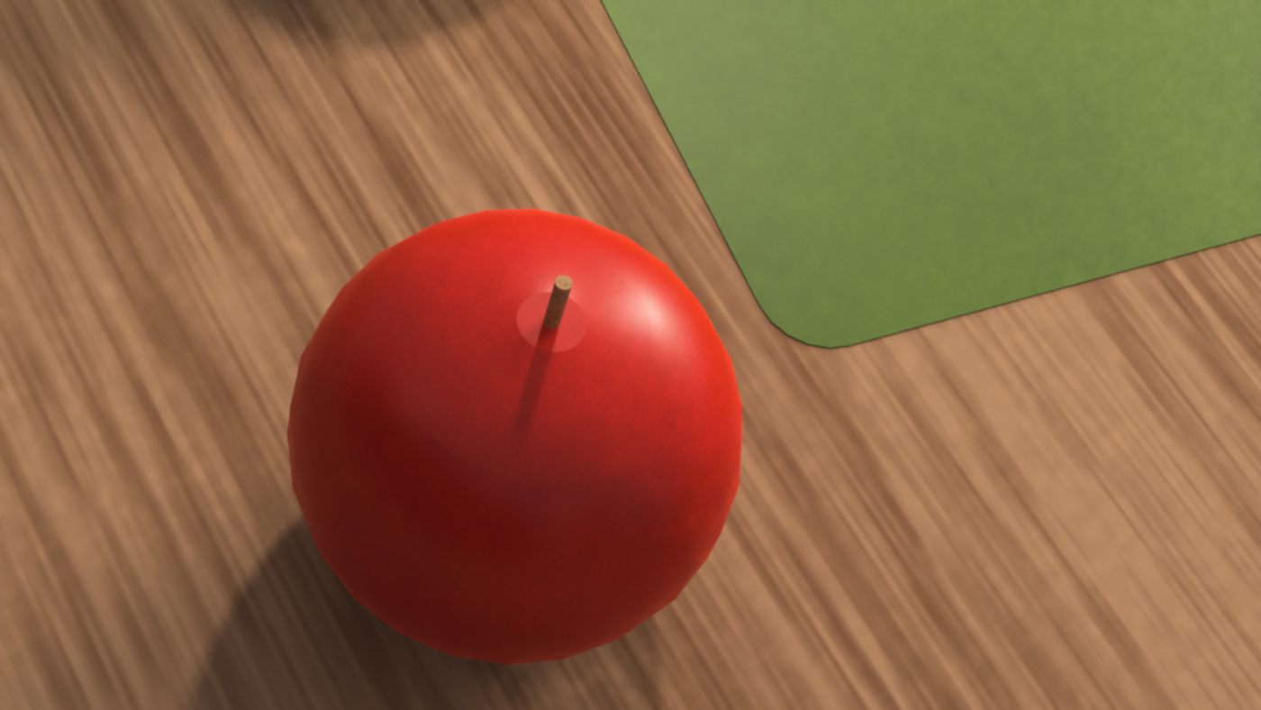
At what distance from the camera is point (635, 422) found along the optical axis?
271 mm

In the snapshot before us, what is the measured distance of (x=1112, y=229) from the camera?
1.291ft

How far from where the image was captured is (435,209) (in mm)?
361

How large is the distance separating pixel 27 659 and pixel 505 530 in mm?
88

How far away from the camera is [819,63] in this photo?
1.318ft

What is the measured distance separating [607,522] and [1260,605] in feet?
0.485

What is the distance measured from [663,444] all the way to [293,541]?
0.260 ft

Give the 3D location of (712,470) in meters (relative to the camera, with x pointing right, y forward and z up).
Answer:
(0.012, 0.281, -0.017)

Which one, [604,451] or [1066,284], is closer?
[604,451]

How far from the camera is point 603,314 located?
0.276 m

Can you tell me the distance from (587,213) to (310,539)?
3.52 inches

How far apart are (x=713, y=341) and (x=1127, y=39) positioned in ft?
0.595

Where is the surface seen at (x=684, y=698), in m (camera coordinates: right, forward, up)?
(0.009, 0.318, -0.058)

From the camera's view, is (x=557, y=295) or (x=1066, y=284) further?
(x=1066, y=284)

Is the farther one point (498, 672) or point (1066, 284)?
point (1066, 284)

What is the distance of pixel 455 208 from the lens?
0.362 meters

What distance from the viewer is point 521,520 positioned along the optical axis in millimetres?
266

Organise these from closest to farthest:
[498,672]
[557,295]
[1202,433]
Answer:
[557,295], [498,672], [1202,433]

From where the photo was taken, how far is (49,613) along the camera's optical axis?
0.995 ft

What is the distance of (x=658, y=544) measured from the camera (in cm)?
27.6

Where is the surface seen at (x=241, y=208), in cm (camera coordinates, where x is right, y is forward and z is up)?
(-7.3, 35.2, 2.7)

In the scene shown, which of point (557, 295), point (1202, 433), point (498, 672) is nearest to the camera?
point (557, 295)

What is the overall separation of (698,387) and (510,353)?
3.0 cm
